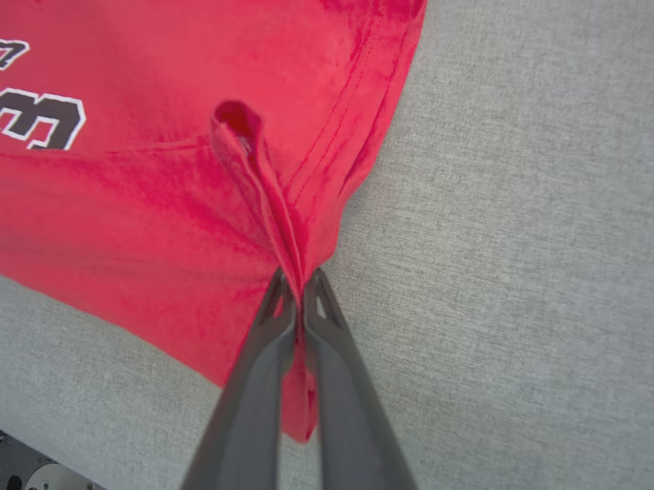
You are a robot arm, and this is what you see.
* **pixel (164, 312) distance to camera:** 15.1 cm
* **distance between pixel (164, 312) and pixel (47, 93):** 14.1 cm
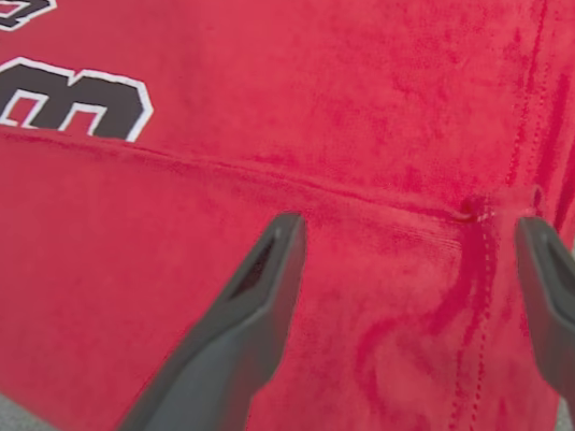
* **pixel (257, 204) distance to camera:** 16.3 cm
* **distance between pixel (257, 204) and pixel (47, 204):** 7.3 cm
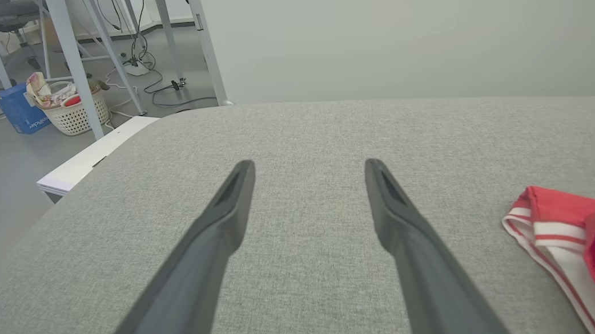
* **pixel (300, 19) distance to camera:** 55.2 cm
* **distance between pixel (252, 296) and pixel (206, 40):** 60.7 cm
